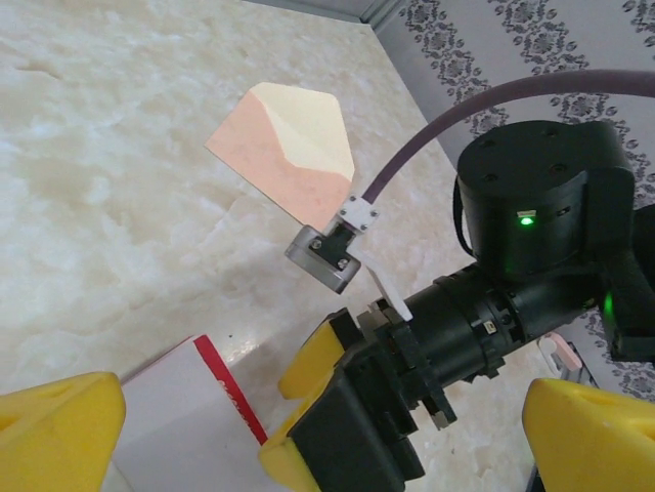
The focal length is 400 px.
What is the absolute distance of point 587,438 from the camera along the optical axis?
74 mm

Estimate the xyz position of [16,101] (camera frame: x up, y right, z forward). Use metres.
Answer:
(0.104, -0.216, 0.282)

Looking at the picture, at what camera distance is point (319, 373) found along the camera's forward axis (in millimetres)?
295

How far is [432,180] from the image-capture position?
65.0 centimetres

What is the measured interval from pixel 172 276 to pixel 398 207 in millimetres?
339

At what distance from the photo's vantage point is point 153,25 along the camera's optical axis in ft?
1.295

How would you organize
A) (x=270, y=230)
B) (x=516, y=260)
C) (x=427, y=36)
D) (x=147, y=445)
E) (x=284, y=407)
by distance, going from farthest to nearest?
(x=427, y=36), (x=270, y=230), (x=284, y=407), (x=147, y=445), (x=516, y=260)

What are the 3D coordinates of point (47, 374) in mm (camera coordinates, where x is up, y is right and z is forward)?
(-73, -159, 232)

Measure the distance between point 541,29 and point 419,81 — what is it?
0.219m

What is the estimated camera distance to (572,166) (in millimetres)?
168

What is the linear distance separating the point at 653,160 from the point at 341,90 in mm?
485

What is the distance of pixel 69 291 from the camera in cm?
25.6

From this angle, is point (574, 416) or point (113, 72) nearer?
point (574, 416)

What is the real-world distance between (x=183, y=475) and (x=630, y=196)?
28.8cm

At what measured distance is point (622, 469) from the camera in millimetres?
66

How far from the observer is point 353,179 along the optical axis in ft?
1.673

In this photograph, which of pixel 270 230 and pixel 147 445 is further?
pixel 270 230

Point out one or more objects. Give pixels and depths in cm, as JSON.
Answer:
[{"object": "envelope", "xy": [288, 144], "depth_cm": 45.6}, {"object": "letter", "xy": [189, 411], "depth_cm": 27.3}]
